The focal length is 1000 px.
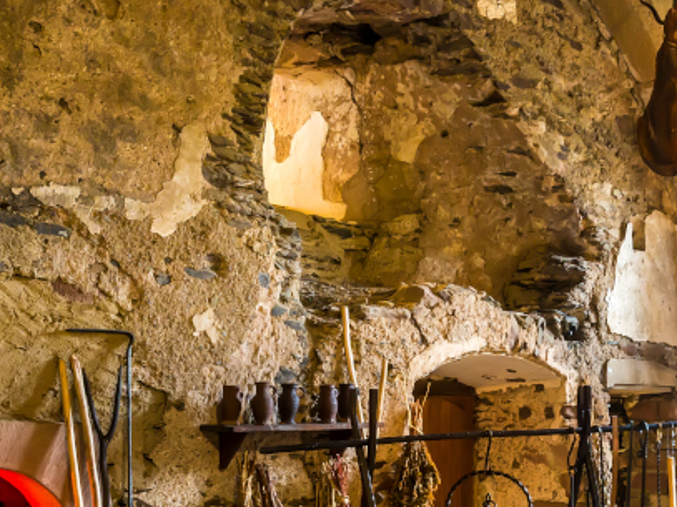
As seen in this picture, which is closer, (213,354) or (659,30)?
(213,354)

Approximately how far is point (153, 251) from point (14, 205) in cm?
44

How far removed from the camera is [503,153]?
4.65m

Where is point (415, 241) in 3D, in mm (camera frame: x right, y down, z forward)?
(370, -54, 4808)

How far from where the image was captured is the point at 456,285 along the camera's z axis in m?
4.32

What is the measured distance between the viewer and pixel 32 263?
10.2 ft

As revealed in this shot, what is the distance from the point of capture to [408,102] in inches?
188

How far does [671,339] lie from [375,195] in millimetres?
1705

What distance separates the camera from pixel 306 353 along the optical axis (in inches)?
145

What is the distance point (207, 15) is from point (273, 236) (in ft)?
2.53

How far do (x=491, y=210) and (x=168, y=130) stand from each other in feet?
6.27

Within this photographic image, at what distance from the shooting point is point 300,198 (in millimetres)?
5067

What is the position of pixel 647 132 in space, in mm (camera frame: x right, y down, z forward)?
(994, -394, 3156)

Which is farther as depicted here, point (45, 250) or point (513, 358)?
point (513, 358)

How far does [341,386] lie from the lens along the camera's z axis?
365cm

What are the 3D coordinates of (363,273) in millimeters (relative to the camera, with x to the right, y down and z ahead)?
(125, 97, 4793)

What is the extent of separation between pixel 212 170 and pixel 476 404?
7.52ft

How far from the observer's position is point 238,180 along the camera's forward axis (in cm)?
358

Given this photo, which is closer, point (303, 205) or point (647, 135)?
point (647, 135)

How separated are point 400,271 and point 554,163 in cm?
88

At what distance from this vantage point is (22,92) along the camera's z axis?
3.15 m
